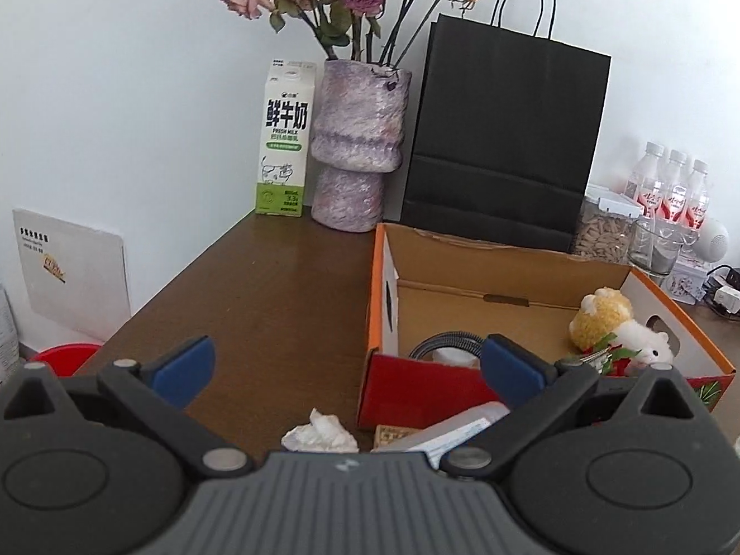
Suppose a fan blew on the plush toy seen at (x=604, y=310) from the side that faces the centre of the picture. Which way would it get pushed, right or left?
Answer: right
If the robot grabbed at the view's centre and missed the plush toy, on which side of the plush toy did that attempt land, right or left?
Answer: left
